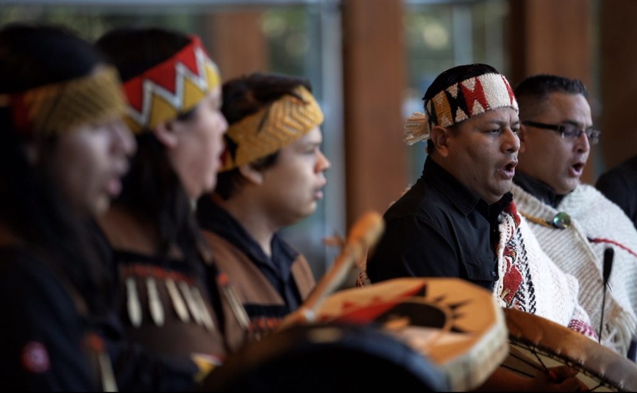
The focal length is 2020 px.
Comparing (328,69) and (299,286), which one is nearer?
(299,286)

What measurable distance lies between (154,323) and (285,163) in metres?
1.01

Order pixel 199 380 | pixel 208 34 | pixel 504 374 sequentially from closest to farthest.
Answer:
pixel 199 380, pixel 504 374, pixel 208 34

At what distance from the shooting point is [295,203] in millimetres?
4617

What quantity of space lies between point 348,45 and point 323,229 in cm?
115

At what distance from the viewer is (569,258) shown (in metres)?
7.26

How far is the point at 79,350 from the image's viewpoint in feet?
10.2

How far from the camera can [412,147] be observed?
1299 cm

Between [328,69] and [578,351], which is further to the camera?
[328,69]

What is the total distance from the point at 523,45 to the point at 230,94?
306 inches

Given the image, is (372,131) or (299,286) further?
(372,131)

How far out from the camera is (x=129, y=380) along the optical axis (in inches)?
135

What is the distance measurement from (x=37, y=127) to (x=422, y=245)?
100 inches

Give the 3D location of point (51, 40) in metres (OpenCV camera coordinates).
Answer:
(-0.43, -0.25, 3.22)

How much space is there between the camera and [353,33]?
462 inches

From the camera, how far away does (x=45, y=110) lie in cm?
312

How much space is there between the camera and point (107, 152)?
3.21 metres

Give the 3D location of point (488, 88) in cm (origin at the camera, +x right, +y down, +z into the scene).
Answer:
(52, -33, 612)

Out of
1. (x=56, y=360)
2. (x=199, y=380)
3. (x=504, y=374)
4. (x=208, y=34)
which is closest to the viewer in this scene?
(x=56, y=360)

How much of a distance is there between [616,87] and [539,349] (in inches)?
332

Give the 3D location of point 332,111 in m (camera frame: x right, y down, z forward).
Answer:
(0.08, -0.51, 12.05)

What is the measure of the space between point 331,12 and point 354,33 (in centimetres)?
29

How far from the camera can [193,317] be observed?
148 inches
